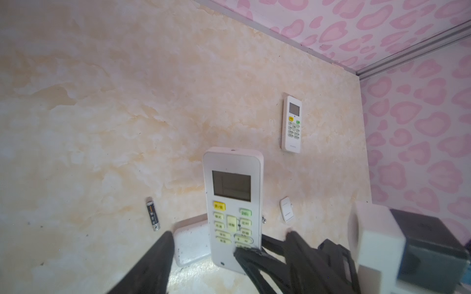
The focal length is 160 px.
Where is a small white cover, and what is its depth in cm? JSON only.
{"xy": [287, 208], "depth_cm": 38.9}
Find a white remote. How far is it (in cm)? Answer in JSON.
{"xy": [233, 178], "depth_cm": 14.2}
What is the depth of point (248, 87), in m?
0.374
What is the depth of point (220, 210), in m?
0.158
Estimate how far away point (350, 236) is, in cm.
12.2
